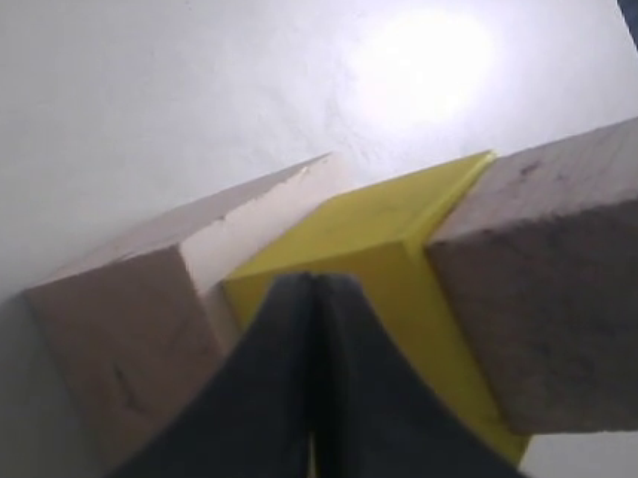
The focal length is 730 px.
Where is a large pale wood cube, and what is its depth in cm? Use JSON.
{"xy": [580, 311], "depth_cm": 14.9}
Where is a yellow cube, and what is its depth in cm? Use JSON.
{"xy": [369, 233], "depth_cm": 17.7}
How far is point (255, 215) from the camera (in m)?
0.212
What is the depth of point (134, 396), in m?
0.222
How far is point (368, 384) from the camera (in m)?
0.083
